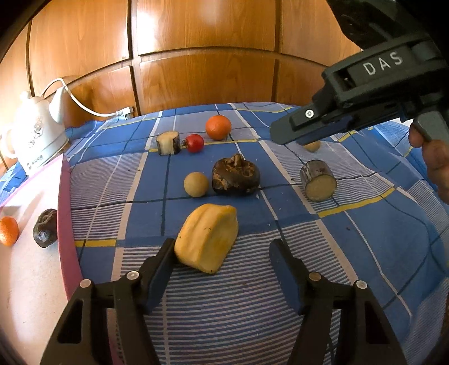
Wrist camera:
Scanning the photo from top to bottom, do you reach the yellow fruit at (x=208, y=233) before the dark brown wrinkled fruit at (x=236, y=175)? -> no
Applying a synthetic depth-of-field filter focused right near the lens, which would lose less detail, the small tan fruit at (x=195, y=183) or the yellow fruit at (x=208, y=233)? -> the yellow fruit
